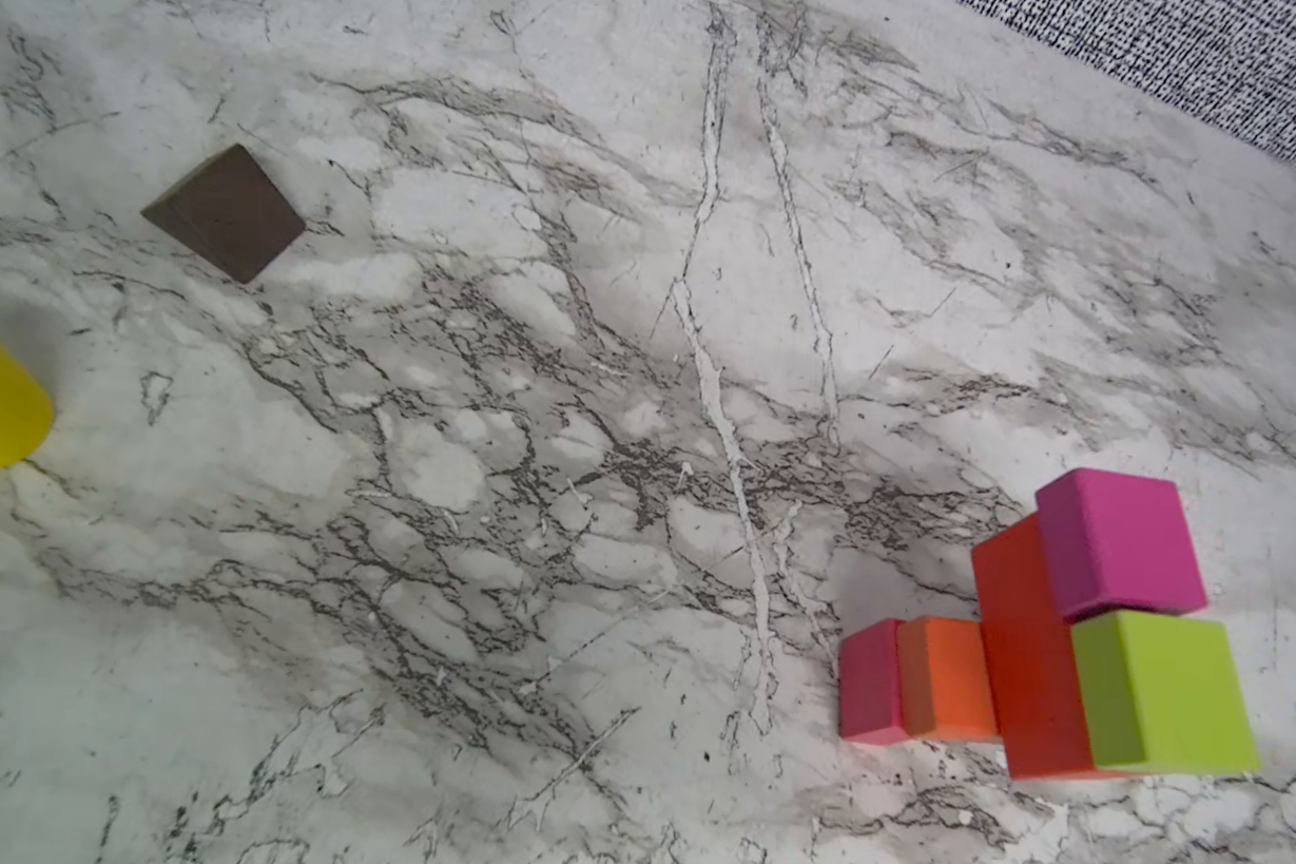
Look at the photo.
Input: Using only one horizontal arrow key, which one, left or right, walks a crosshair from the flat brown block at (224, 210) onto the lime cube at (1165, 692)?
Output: right
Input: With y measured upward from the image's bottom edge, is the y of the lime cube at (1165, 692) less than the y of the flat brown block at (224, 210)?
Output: yes
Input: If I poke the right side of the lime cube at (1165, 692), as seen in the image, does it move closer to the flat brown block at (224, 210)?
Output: yes
